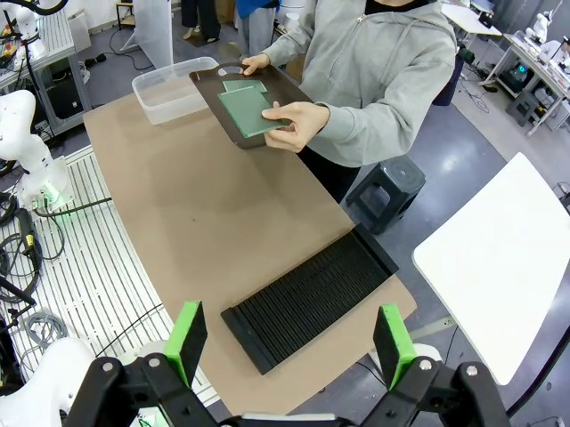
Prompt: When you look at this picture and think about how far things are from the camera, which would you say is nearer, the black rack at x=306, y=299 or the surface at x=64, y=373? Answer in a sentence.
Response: That's the surface at x=64, y=373.

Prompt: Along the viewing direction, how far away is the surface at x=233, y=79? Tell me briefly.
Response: Around 87.4 cm.

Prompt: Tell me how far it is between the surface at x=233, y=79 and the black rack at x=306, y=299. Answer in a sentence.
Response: It comes to 66.3 cm.

